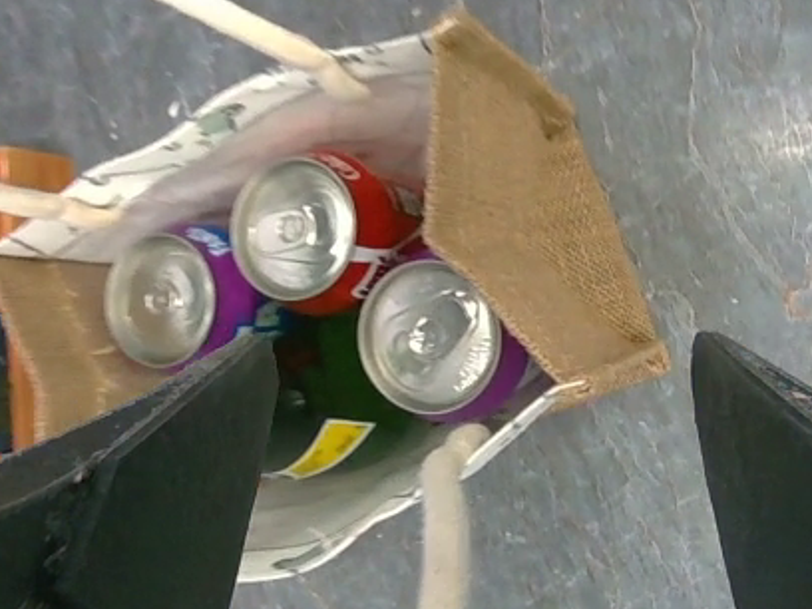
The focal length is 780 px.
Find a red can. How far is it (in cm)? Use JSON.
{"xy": [323, 227], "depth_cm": 28.9}
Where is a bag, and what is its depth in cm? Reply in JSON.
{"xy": [436, 108], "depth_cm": 23.3}
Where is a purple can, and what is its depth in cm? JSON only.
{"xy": [182, 299], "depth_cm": 30.9}
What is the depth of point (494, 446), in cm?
23.9
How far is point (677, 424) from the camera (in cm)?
35.5
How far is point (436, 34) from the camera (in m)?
0.232
